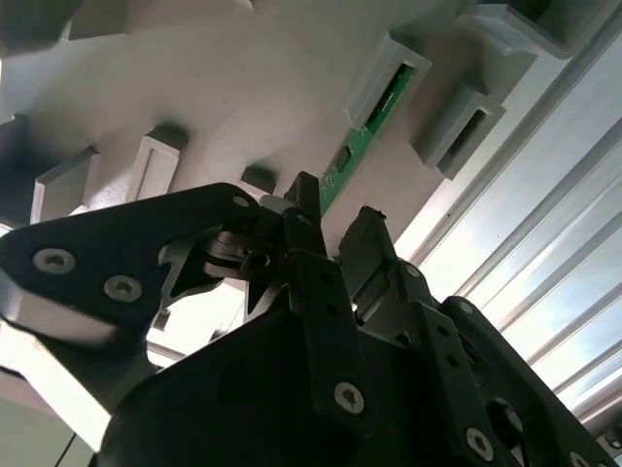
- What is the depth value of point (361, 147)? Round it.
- 16 cm.
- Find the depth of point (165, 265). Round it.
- 8 cm.
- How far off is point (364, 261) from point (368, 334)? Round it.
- 5 cm.
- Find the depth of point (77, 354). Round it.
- 7 cm.
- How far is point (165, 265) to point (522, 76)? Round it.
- 17 cm.
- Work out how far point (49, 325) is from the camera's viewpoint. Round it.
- 7 cm.
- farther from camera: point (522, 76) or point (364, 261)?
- Point (522, 76).
